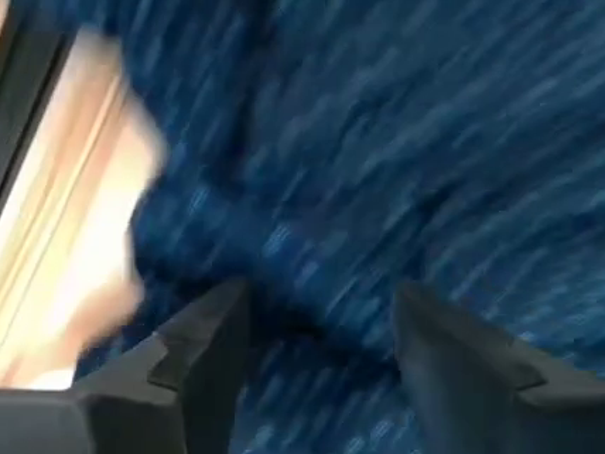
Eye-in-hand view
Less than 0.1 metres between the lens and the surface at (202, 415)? yep
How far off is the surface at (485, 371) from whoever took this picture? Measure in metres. 0.067 metres
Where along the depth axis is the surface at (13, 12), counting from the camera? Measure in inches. 6.8 inches
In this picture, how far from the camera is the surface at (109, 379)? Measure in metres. 0.060 metres
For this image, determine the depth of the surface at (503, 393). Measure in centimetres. 6.2 centimetres
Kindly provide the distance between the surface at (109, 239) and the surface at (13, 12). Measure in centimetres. 10.0 centimetres
